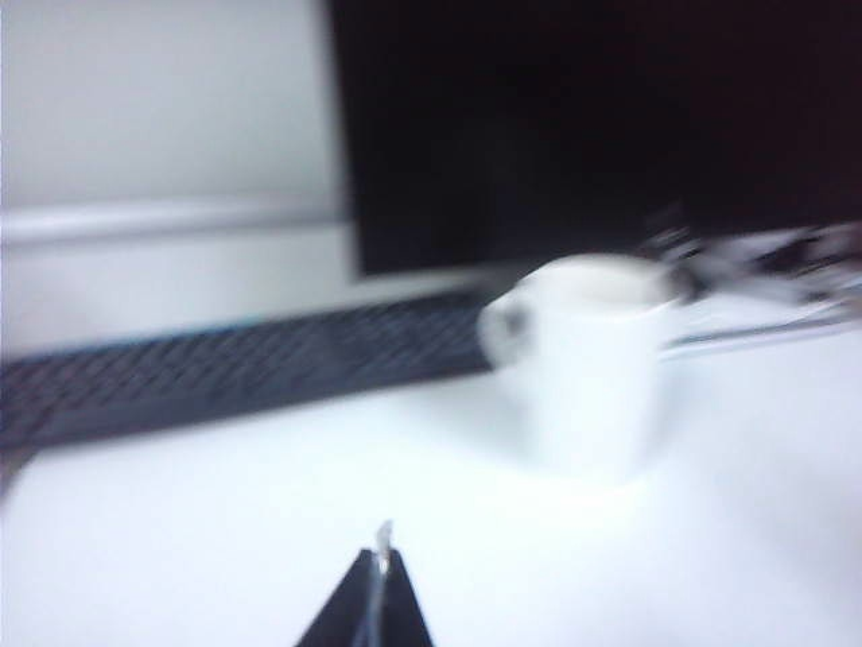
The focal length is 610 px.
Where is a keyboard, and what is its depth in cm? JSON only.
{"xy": [117, 390], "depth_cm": 42.2}
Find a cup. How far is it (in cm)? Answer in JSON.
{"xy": [575, 336], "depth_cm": 32.5}
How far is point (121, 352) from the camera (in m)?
0.471
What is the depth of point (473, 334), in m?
0.493
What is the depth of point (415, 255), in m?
0.475
